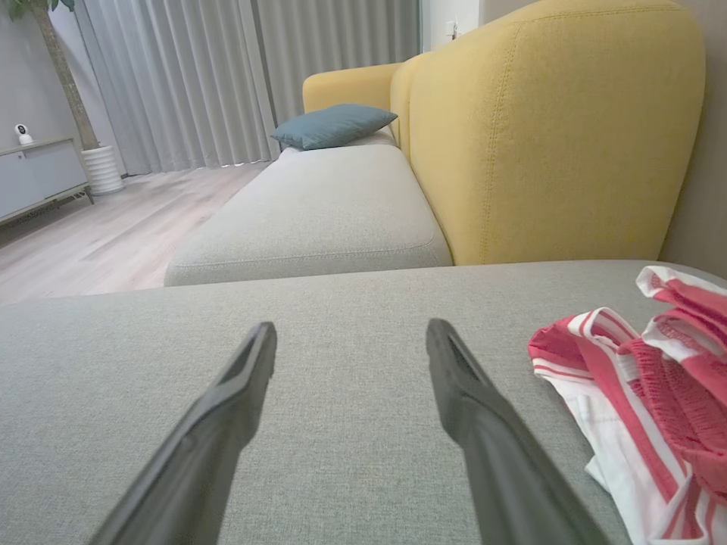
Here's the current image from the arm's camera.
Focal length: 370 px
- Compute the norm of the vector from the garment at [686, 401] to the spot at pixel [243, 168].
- 3.71 meters.
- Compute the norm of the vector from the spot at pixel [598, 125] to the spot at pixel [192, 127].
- 3.92 meters.
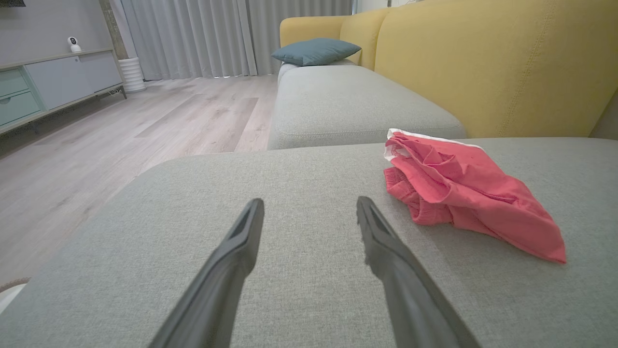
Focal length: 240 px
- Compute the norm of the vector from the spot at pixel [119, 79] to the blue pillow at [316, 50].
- 2.25 meters.
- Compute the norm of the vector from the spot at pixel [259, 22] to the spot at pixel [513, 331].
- 3.88 meters.
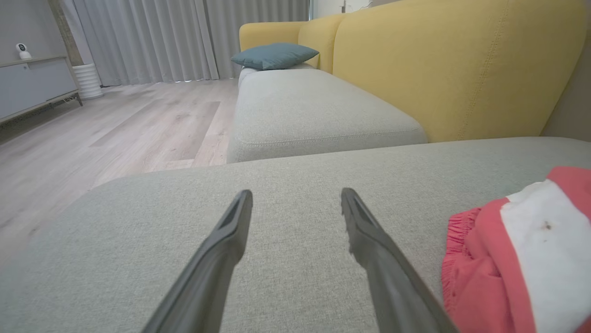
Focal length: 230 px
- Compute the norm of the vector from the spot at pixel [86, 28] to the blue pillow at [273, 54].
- 3.11 meters.
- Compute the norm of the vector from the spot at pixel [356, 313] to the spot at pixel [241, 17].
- 3.77 meters.
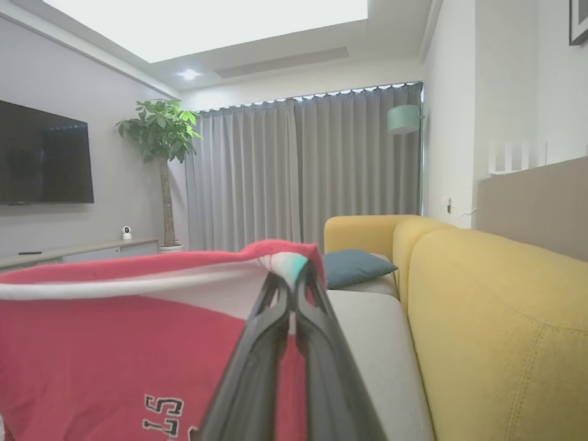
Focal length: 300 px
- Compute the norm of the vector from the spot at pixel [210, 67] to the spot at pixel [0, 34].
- 1.86 meters.
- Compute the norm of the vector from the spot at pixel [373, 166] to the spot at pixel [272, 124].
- 1.35 meters.
